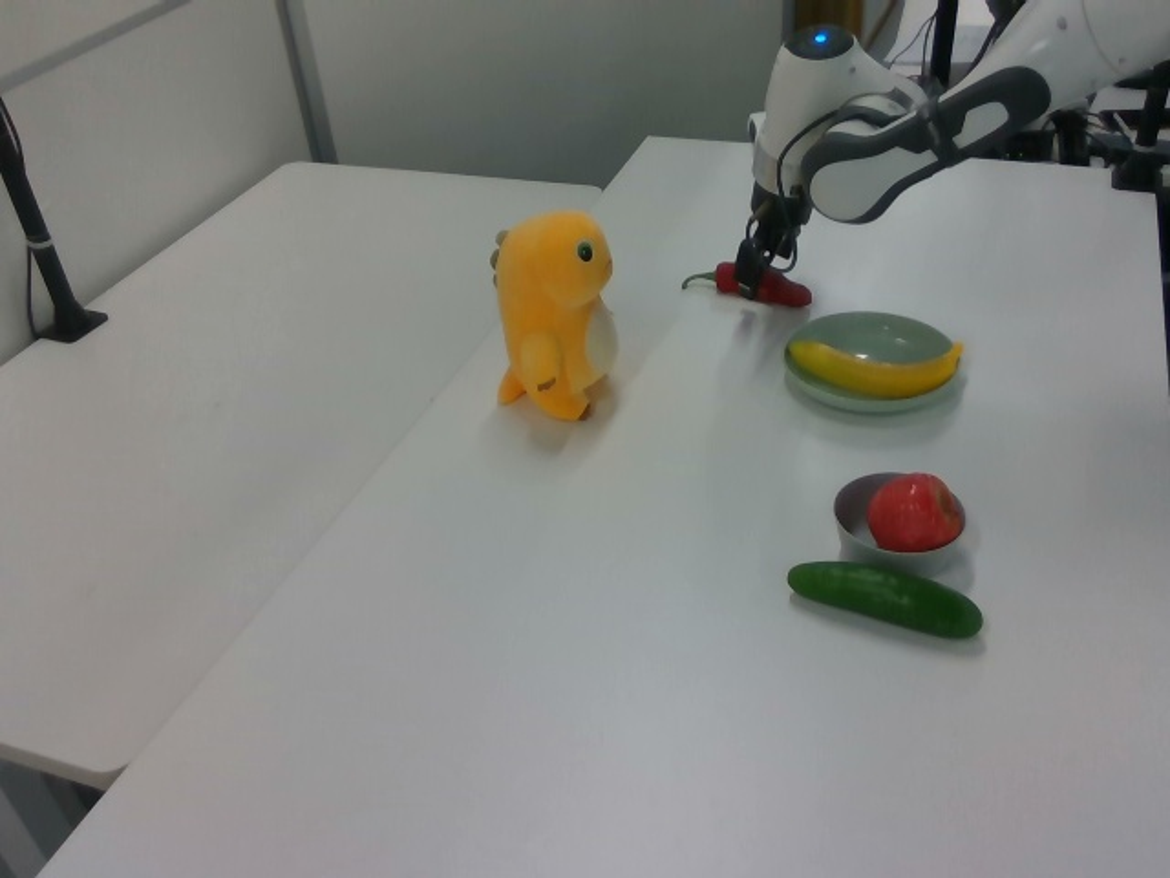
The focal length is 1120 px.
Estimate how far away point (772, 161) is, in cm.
126.3
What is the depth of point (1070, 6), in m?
0.983
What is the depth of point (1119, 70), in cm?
98.9
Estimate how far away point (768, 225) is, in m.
1.341
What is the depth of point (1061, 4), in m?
0.990
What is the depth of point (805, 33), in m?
1.184
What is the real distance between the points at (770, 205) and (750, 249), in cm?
5.7
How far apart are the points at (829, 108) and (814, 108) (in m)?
0.017
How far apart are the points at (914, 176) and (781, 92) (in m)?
0.186
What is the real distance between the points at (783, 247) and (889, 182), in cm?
35.2
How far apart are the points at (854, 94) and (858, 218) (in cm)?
13.7
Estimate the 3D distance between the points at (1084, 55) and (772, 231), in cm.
42.9
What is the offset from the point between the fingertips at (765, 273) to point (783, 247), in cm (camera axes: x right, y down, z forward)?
2.6, -3.5, 1.2
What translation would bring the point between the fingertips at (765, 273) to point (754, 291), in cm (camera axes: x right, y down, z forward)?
-2.0, 2.9, -3.8
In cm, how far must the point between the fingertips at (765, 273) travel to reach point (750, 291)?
5.6
